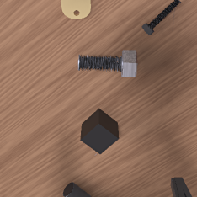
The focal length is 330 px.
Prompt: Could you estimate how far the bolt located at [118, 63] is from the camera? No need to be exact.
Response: About 0.23 m.

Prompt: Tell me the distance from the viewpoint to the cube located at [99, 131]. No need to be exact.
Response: About 0.25 m.

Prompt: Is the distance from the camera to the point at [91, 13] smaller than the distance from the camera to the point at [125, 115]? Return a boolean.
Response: True

